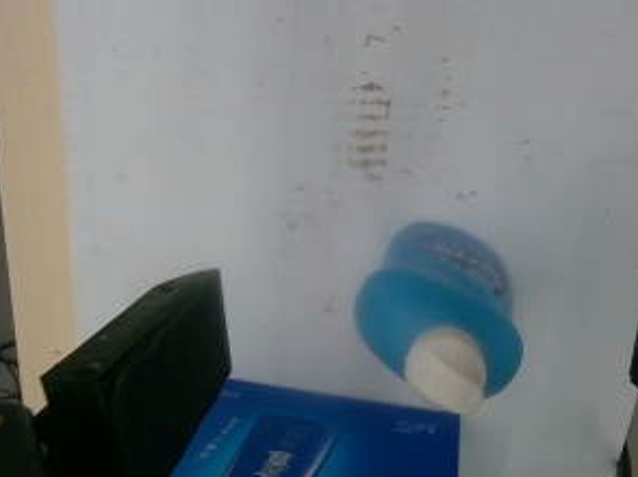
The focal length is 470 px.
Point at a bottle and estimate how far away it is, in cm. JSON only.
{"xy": [435, 300], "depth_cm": 21.7}
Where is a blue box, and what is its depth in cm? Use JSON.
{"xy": [296, 454], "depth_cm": 33.5}
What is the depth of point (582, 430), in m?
0.39
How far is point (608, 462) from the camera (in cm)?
38.9
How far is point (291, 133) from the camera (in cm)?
36.9
